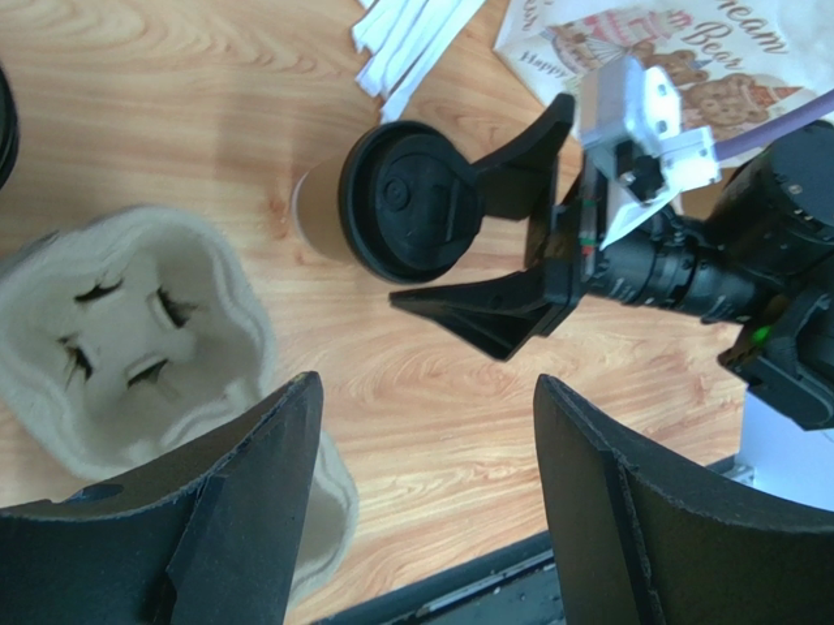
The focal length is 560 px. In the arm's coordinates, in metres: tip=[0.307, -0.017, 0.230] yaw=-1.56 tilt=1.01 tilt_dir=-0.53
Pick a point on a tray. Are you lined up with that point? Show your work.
Tray: at (116, 339)
Going straight down, the gripper lands at: (222, 337)
Gap right in the picture ≈ -0.041 m
Gap up in the picture ≈ -0.001 m
Picture right, in the arm's axes = (cos(yaw), sin(yaw)) = (cos(-1.56), sin(-1.56)) = (0.011, -1.000)
Picture up, in the arm's axes = (-sin(yaw), cos(yaw)) = (1.000, 0.011)
Move = gap right × picture right + gap up × picture up = -0.041 × (0.011, -1.000) + (-0.001) × (1.000, 0.011) = (-0.001, 0.041) m
Goal = tip + move = (0.307, -0.017) + (-0.001, 0.041) = (0.306, 0.024) m
Distance to move = √((-0.001)² + 0.041²) = 0.041 m
Lined up (within 0.02 m)? 0.041 ≥ 0.02, so no
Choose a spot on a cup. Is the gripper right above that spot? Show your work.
Cup: at (408, 202)
Going straight down, the gripper lands at: (222, 337)
Gap right in the picture ≈ 0.086 m
Gap up in the picture ≈ 0.068 m
Picture right, in the arm's axes = (cos(yaw), sin(yaw)) = (cos(-1.56), sin(-1.56)) = (0.011, -1.000)
Picture up, in the arm's axes = (-sin(yaw), cos(yaw)) = (1.000, 0.011)
Move = gap right × picture right + gap up × picture up = 0.086 × (0.011, -1.000) + 0.068 × (1.000, 0.011) = (0.069, -0.085) m
Goal = tip + move = (0.307, -0.017) + (0.069, -0.085) = (0.376, -0.102) m
Distance to move = √(0.069² + (-0.085)²) = 0.109 m
Lined up (within 0.02 m)? 0.109 ≥ 0.02, so no
